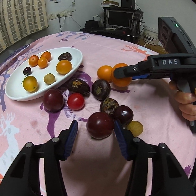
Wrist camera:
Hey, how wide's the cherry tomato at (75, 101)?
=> 1.2 inches
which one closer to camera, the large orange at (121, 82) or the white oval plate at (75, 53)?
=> the large orange
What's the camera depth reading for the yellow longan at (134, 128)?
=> 4.7 inches
